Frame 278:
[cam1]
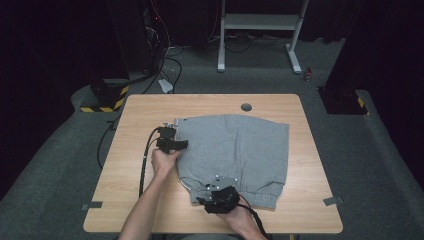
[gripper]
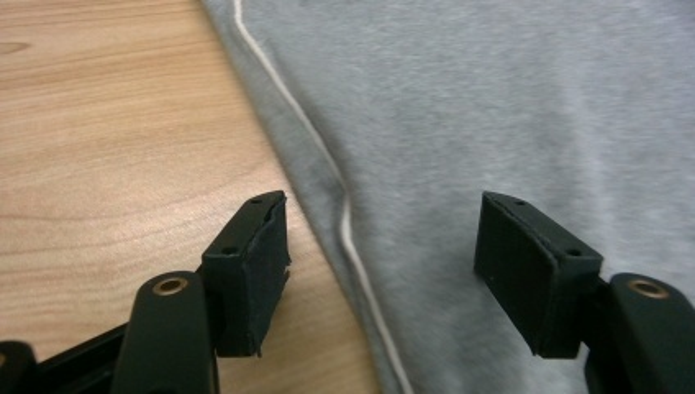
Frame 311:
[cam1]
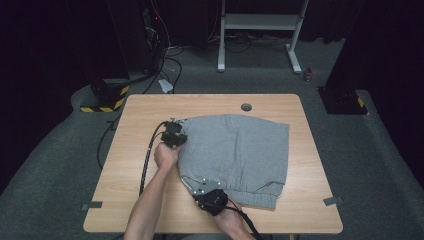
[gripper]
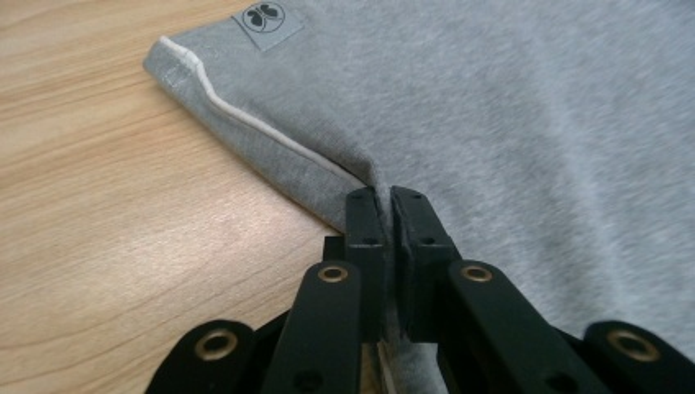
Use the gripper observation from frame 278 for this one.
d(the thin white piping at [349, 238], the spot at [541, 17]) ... 5.4 inches
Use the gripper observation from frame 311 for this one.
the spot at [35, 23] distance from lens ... 5.6 inches
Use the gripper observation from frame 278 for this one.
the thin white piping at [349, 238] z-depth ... 4.5 inches
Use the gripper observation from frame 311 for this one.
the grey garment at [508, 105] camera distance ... 5.0 inches
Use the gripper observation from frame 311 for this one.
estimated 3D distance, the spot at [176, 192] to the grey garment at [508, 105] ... 4.7 inches
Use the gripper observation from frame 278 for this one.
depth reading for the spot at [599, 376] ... 2.4 inches
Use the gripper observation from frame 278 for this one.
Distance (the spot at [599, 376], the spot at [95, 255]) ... 5.0 inches
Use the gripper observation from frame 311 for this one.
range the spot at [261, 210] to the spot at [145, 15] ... 4.0 inches
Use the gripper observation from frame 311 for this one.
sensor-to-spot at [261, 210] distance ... 4.7 inches
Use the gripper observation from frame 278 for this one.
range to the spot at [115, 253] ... 4.1 inches
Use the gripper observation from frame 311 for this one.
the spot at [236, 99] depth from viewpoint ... 4.4 inches
